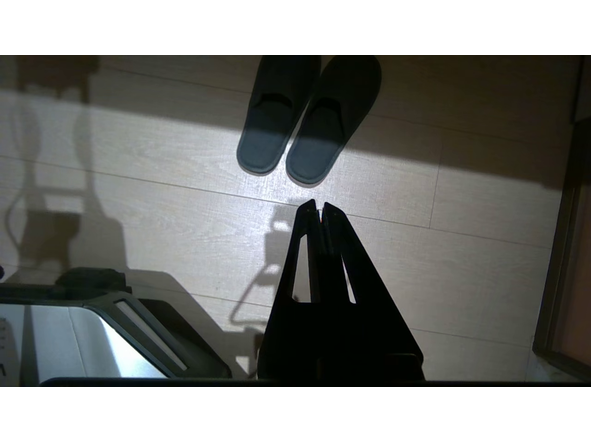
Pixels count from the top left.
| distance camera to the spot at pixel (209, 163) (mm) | 557 |
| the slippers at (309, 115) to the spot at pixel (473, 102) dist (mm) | 323 |
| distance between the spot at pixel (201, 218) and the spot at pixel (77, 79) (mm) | 347 |
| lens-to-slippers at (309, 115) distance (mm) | 541 |
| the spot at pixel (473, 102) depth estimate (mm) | 572 |
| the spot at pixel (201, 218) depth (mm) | 557 |
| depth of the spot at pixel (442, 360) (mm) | 571 |
